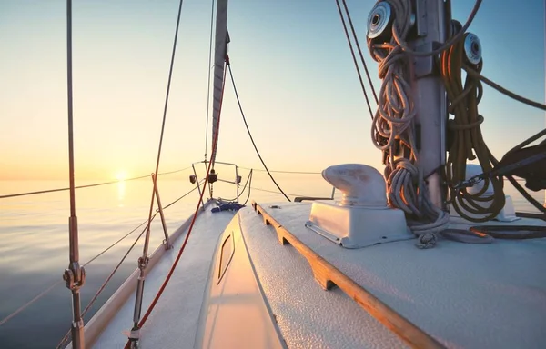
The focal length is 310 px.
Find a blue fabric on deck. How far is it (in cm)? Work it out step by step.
Position in the image: (227, 207)
Endpoints: (211, 210), (244, 205)
Size in pixels = sqrt((244 - 211)**2 + (210 - 205)**2) = 33 px
Real size ~ 43.9 cm
Distance = focal length * real size / size in pixels = 310 * 43.9 / 33 = 412.4 cm
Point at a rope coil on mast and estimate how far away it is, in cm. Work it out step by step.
Position in the image: (468, 138)
Endpoints: (455, 44), (480, 220)
Size in pixels = sqrt((480 - 455)**2 + (220 - 44)**2) = 178 px
Real size ~ 68.6 cm
Distance = focal length * real size / size in pixels = 310 * 68.6 / 178 = 119.5 cm
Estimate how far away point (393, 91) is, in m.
1.249
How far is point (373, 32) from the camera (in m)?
1.294
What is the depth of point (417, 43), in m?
1.261
